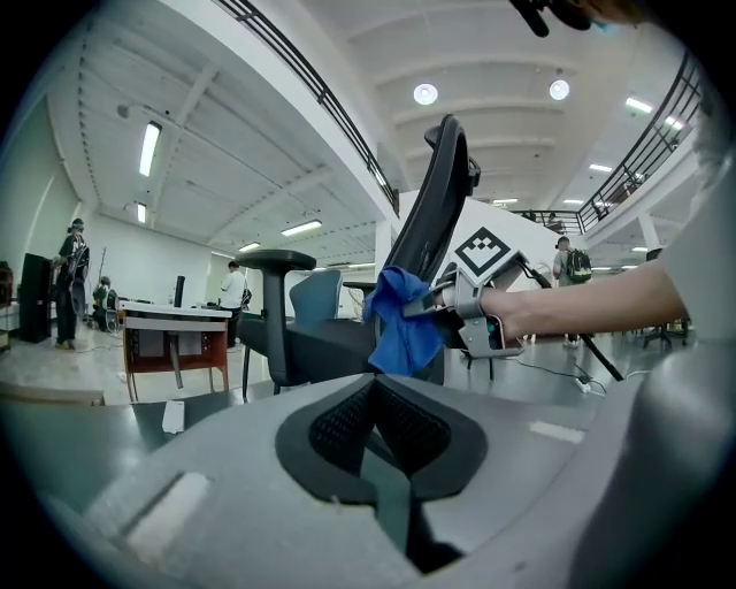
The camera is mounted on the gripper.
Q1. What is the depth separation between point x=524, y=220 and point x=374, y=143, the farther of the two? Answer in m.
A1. 0.77 metres

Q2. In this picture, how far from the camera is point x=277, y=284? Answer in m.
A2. 0.33 metres

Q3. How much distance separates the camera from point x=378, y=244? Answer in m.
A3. 3.35 metres

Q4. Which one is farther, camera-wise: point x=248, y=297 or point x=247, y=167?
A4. point x=248, y=297

